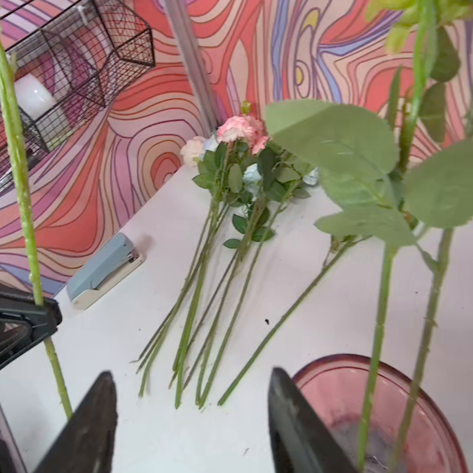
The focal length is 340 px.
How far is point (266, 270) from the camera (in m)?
0.553
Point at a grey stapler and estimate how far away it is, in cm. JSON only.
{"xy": [116, 259], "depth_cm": 62.4}
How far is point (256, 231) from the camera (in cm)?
60.6
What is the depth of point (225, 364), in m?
0.473
